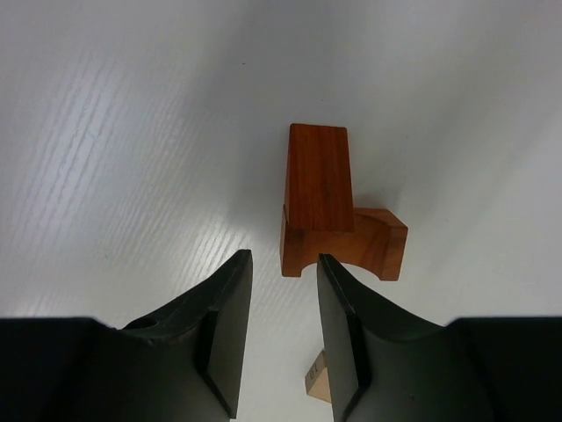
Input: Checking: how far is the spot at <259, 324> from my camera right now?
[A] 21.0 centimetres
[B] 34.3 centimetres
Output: A
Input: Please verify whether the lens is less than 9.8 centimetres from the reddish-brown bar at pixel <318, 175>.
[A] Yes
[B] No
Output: B
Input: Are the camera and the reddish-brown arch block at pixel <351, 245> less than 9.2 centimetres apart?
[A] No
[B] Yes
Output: A
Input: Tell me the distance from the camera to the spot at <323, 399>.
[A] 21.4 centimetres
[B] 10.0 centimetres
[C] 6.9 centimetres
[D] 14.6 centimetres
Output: A
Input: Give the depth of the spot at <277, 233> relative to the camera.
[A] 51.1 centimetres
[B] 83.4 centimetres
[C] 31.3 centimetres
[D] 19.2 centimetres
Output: D
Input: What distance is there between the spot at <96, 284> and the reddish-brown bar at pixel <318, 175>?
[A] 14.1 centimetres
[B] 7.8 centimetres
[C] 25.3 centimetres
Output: A
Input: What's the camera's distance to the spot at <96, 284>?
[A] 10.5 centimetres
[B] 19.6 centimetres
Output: B
